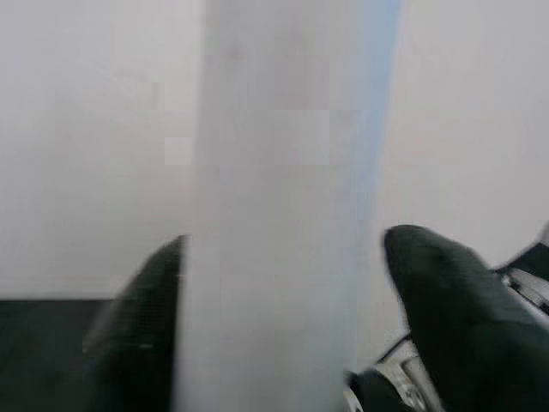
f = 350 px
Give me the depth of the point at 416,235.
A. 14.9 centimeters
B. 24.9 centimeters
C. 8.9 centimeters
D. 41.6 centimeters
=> C.
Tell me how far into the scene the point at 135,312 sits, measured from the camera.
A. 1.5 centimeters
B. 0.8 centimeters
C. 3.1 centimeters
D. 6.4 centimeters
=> D.
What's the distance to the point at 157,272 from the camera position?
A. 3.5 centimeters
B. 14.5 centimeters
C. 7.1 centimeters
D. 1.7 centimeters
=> C.
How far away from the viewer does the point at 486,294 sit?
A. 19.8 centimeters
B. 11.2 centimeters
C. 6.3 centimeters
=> C.
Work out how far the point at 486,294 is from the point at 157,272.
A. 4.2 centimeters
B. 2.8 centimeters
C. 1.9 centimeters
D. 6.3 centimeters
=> D.
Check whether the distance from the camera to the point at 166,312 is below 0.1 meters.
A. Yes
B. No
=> A.
